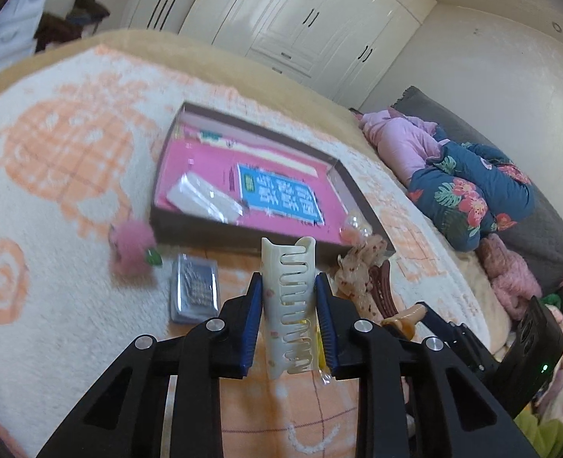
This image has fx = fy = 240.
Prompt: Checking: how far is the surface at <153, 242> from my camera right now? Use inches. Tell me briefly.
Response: Roughly 5.6 inches.

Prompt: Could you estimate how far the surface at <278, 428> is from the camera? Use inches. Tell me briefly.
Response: Roughly 4.7 inches.

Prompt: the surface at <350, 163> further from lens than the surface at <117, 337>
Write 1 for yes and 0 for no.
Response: 1

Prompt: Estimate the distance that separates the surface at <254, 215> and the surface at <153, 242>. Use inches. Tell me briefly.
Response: 5.2 inches or so.

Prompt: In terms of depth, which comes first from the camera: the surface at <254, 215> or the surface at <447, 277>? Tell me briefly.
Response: That's the surface at <254, 215>.

